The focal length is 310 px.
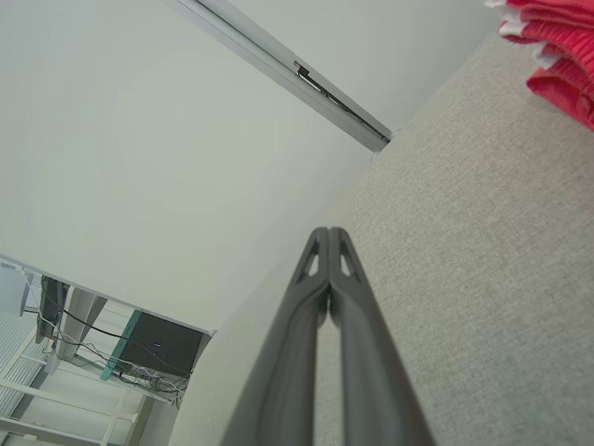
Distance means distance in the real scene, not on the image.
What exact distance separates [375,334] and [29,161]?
1080mm

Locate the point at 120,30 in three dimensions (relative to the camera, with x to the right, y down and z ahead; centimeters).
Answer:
(-34.4, -37.8, 61.9)

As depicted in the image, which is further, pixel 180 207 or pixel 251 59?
pixel 180 207

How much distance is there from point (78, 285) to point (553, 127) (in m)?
1.397

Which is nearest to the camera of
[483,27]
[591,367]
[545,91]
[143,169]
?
[591,367]

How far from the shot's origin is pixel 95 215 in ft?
3.109

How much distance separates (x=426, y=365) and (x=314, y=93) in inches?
23.42

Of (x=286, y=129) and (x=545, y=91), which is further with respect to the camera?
(x=286, y=129)

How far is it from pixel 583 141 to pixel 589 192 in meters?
0.036

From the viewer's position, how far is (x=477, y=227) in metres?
0.191

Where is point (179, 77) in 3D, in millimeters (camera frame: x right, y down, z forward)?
(-246, -306, 662)

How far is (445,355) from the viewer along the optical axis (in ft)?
0.561

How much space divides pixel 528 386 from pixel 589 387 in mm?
25

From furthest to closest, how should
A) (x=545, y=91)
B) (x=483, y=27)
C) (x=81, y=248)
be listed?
(x=81, y=248)
(x=483, y=27)
(x=545, y=91)

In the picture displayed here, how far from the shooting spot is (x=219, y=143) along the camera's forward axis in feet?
2.445

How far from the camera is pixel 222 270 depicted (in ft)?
3.403

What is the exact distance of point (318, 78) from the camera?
0.623m

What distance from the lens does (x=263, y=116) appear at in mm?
688

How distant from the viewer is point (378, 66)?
0.591 m

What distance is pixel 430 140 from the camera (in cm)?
30.0

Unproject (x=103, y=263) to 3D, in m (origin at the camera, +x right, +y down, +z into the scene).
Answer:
(-0.643, 0.135, 1.084)

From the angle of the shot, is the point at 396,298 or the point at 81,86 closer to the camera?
the point at 396,298

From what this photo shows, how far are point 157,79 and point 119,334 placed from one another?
171.4 centimetres
